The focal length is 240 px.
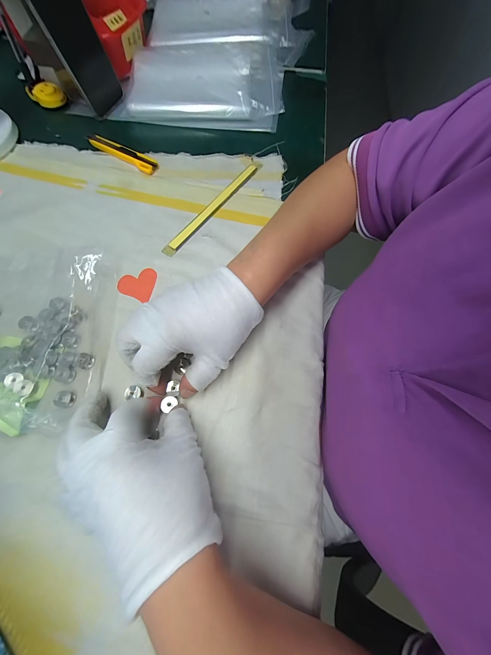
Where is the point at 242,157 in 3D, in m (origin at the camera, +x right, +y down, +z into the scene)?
(-0.004, -0.249, 0.353)

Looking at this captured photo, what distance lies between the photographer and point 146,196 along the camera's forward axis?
321 mm

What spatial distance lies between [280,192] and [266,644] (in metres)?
0.408

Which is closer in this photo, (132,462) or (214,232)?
(132,462)

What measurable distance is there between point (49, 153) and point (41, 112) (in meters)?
0.118

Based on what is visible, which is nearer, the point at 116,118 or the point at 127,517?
the point at 127,517

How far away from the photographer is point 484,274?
151 mm

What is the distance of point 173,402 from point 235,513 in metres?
0.102

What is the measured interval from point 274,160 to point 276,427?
36.0cm

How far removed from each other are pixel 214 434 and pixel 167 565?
0.098m

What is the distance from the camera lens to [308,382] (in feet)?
0.768

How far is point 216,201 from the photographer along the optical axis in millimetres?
317

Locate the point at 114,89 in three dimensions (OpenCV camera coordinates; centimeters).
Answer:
(-21.7, -39.4, 39.9)

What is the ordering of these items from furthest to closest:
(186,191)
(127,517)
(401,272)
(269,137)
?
(269,137) > (186,191) > (401,272) > (127,517)

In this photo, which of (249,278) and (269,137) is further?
(269,137)

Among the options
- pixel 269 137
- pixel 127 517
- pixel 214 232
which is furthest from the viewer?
pixel 269 137

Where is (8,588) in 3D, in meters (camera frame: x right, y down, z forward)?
(-0.173, 0.190, 0.175)

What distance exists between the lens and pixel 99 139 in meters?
0.352

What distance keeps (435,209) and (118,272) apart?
0.308m

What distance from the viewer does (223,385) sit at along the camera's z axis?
0.233 meters

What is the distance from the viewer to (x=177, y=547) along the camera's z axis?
0.126 meters

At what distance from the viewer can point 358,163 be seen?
238mm

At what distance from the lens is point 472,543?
0.120 metres
